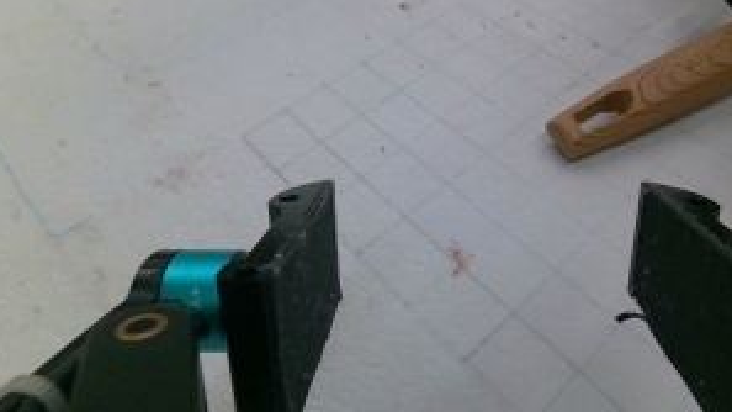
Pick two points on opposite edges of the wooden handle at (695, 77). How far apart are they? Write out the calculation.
True size ≈ 2.3 cm
Opposite edges: (680, 47), (708, 102)
Size in pixels = √((708 - 680)² + (102 - 47)²) = 62 px
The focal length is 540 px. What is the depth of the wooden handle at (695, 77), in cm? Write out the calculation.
Depth = focal length × true size / size in pixels = 540 × 2.3 / 62 = 20.0 cm
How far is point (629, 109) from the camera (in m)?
0.185
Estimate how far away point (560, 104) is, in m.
0.206
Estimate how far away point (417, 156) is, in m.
0.192
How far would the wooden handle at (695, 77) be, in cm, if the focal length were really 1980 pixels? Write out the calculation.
Depth = focal length × true size / size in pixels = 1980 × 2.3 / 62 = 73.5 cm
